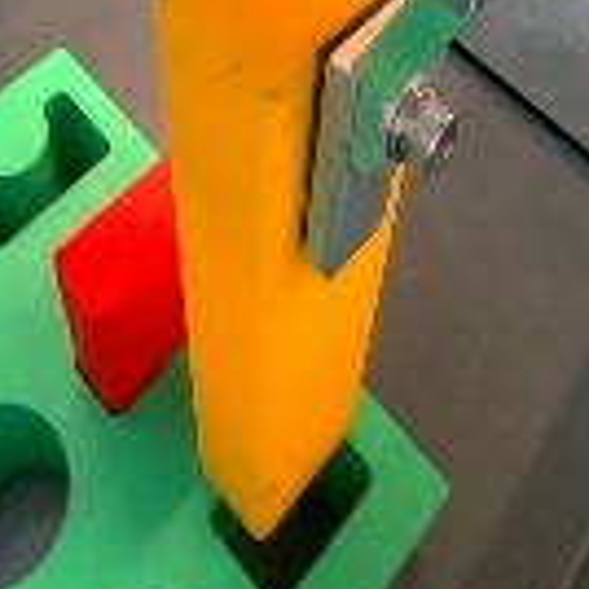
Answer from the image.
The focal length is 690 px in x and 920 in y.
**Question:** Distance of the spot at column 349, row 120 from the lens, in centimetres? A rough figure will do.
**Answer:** Somewhere near 11 centimetres.

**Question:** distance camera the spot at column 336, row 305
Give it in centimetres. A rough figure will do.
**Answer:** Roughly 17 centimetres from the viewpoint.

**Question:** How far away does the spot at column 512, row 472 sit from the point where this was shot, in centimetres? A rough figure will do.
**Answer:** Estimated at 31 centimetres.

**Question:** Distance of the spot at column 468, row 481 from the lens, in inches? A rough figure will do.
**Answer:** Approximately 12 inches.

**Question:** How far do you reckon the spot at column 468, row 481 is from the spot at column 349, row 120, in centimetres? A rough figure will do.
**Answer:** Roughly 22 centimetres.

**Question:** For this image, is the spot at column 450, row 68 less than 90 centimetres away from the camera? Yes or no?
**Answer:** yes

